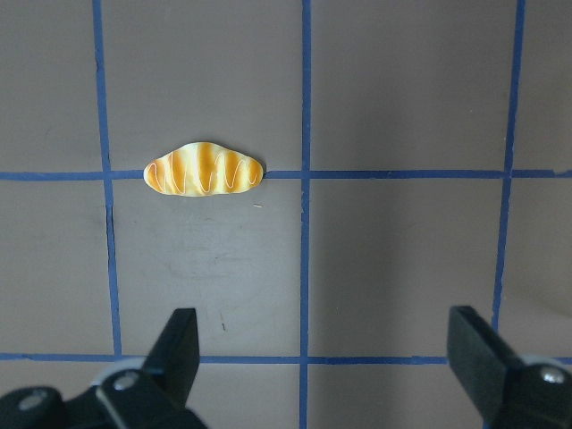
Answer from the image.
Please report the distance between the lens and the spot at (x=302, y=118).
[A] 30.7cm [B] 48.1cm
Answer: [B] 48.1cm
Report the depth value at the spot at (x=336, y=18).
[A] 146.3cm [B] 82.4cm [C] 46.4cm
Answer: [C] 46.4cm
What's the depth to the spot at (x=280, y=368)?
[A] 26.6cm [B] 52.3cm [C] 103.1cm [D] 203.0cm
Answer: [B] 52.3cm
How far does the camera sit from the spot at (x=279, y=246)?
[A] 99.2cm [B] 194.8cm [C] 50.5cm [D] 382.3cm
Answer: [C] 50.5cm
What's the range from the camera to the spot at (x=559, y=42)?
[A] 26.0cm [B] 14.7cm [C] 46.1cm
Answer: [C] 46.1cm
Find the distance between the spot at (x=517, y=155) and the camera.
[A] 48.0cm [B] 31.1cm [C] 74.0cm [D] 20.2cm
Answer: [A] 48.0cm
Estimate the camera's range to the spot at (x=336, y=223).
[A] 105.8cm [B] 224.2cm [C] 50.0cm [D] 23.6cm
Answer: [C] 50.0cm
